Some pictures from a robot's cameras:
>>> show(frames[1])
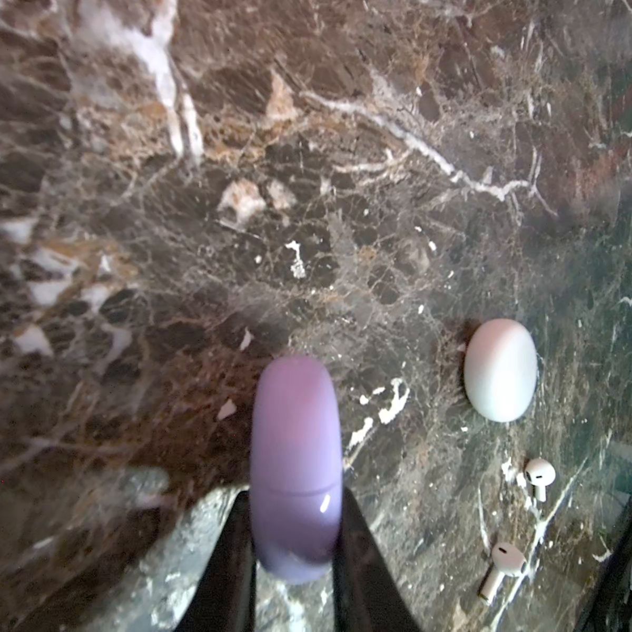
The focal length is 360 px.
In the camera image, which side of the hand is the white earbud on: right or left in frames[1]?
right

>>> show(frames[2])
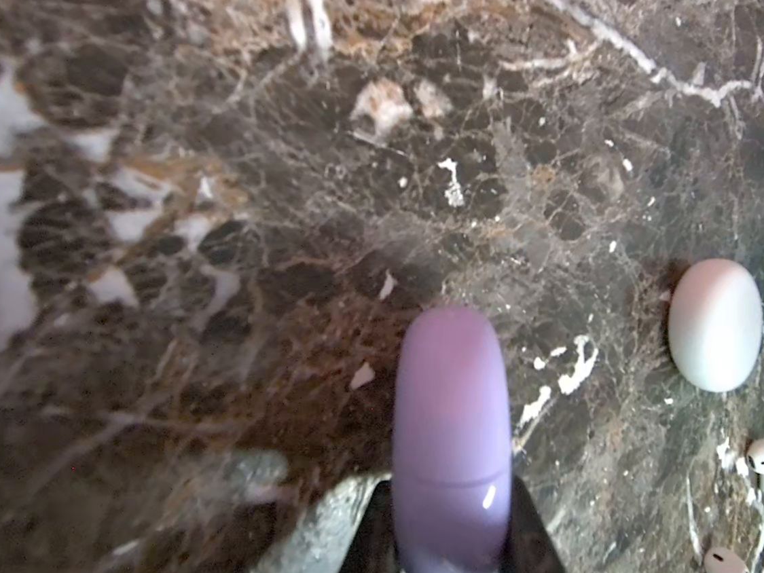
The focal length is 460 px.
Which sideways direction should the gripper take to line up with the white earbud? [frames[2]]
right

